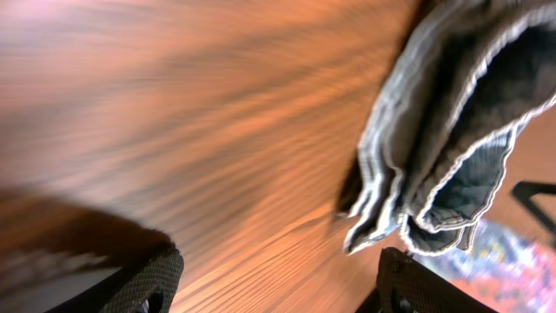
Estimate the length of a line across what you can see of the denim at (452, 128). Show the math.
Physical span: about 8.9 cm
Edge pixels: (382, 89), (507, 158)
Span in the image = sqrt((507 - 382)^2 + (158 - 89)^2) = 143 px
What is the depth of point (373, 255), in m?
0.377
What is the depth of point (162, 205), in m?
0.085
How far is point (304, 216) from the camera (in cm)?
16.3
